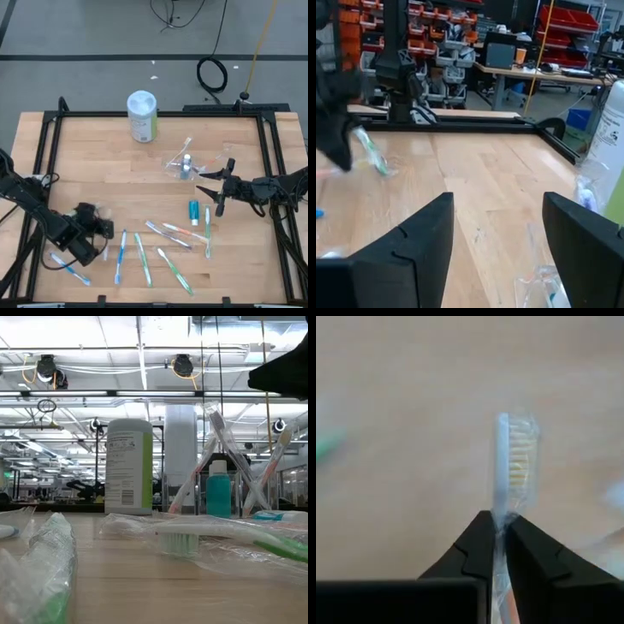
distance, fingertips to the brush located at [372, 154]: 0.438 metres
